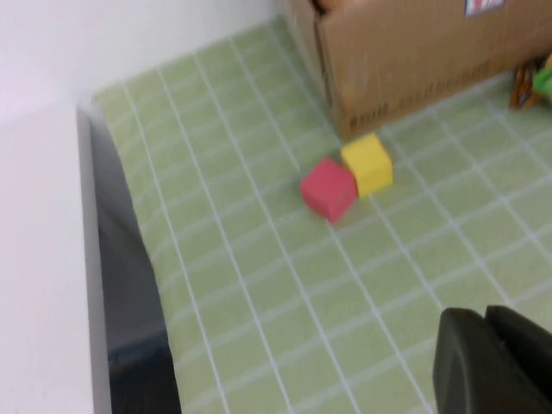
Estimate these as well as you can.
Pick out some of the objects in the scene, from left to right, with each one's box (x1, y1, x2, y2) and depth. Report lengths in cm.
- cardboard box: [280, 0, 552, 139]; 45.0 cm
- red cube: [300, 158, 358, 223]; 46.9 cm
- yellow cube: [341, 134, 393, 197]; 47.1 cm
- green toy: [533, 66, 552, 97]; 44.1 cm

